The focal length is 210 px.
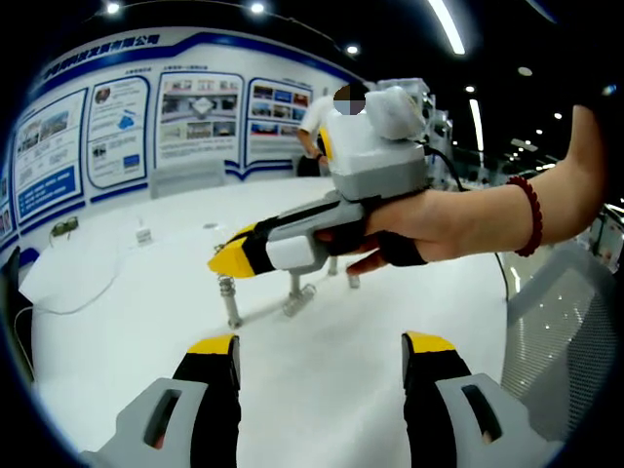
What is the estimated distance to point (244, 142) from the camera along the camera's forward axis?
2.050m

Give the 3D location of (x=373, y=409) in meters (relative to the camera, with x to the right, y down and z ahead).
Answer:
(0.046, 0.137, 0.119)

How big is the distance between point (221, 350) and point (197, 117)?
88.86 inches

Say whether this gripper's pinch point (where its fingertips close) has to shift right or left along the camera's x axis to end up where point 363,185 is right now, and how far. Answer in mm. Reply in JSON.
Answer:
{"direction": "right", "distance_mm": 24}

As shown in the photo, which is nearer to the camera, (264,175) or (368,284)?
(368,284)

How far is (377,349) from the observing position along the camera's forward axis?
0.592 ft

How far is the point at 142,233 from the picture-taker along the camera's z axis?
0.320 m

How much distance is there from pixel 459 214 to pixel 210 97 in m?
2.349

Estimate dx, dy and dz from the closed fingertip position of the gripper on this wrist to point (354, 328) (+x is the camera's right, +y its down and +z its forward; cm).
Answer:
(3.7, 3.9, 9.3)

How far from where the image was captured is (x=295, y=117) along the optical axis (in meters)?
2.367

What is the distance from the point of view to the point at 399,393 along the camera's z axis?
131mm

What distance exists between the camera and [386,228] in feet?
0.441

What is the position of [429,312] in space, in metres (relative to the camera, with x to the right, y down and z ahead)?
(0.147, 0.095, 0.229)

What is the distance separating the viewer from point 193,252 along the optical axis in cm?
33.8

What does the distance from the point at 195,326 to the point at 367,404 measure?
0.624ft

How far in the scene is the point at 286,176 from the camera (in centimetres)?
264.4

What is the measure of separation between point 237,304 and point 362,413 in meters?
0.184

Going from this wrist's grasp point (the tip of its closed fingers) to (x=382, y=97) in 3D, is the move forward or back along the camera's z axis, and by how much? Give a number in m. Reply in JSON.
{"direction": "back", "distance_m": 0.019}

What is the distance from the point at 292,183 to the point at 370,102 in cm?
101.7

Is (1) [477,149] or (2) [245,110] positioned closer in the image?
(2) [245,110]

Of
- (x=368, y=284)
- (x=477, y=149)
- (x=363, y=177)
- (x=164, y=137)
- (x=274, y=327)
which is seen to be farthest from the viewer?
(x=477, y=149)

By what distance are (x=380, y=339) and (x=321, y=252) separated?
0.127m

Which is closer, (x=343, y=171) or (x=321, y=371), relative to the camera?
(x=343, y=171)

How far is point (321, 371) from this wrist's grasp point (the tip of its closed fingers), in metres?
0.073

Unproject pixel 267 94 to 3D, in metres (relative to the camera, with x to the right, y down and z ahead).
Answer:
(-0.586, -1.725, 1.968)

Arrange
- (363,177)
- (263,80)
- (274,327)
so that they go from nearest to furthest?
(363,177), (274,327), (263,80)

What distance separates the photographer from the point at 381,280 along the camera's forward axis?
29.9cm
